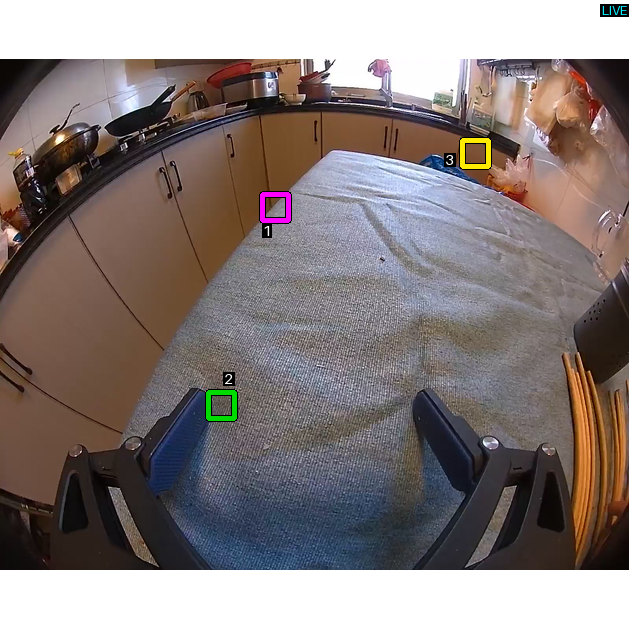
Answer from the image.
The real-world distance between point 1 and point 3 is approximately 51.2 inches.
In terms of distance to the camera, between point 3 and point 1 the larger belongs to point 3.
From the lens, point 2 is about 4.3 inches away.
